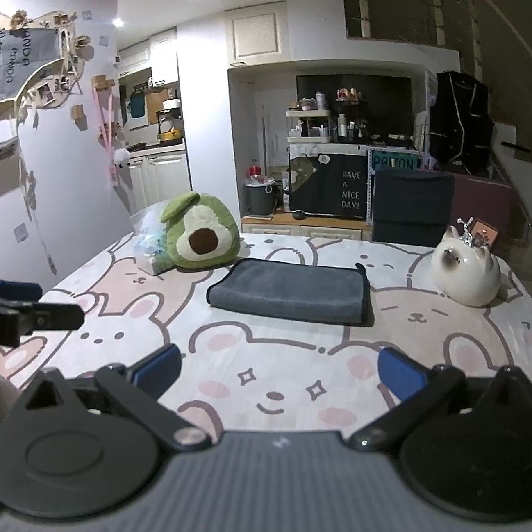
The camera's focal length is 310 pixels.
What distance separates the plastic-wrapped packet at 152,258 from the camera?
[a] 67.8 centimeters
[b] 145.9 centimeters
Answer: a
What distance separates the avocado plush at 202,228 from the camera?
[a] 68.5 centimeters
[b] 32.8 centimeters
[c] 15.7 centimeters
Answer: a
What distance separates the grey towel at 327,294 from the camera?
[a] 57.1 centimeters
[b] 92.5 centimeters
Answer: a
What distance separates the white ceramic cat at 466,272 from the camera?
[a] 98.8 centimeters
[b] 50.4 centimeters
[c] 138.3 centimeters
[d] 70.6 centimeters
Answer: b
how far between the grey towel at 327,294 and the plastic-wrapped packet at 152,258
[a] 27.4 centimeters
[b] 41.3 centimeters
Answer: b
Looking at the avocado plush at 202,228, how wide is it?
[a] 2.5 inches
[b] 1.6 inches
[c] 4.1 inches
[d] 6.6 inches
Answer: d
